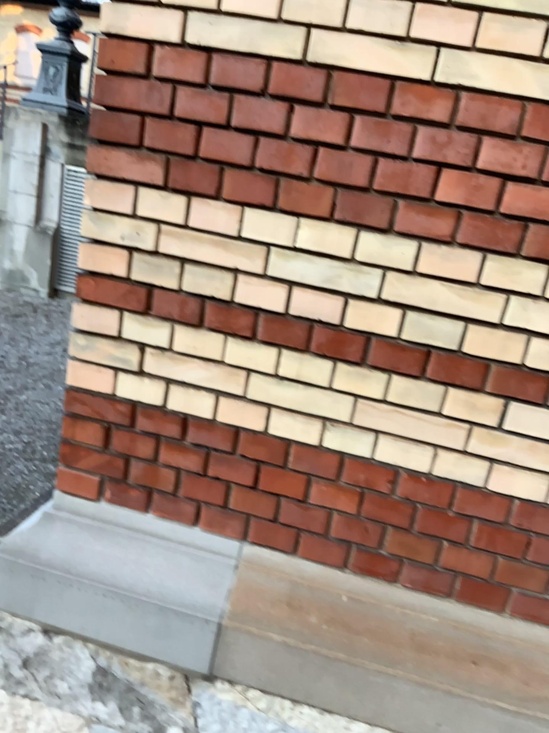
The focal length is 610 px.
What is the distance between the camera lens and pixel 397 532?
1.40 metres

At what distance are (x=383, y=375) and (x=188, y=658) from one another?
2.72 ft

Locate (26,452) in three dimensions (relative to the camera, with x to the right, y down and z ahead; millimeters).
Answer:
(-1468, 556, 3629)

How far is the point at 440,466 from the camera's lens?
1.35 metres

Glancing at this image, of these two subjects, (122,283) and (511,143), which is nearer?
(511,143)

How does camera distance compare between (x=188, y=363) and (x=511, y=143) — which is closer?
(x=511, y=143)

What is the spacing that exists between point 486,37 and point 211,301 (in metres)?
0.74

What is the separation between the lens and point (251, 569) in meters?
1.48

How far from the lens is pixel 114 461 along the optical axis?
1517mm

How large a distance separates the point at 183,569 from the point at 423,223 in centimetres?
97

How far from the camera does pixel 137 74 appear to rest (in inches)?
50.4

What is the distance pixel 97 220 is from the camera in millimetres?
1378

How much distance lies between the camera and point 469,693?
53.3 inches

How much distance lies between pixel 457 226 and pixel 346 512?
2.23 ft

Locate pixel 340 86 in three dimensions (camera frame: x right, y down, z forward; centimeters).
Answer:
(13, -53, 120)

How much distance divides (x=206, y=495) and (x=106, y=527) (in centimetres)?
28

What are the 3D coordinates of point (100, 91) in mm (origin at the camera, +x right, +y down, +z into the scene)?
(-369, -566, 1302)

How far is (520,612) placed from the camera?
1.39m

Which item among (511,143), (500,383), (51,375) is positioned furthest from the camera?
(51,375)

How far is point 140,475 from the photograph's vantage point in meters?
1.51

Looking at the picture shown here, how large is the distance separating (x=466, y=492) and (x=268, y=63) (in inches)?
39.0

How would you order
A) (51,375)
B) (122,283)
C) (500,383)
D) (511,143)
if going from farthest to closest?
(51,375) → (122,283) → (500,383) → (511,143)

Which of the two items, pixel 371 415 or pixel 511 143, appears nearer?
pixel 511 143
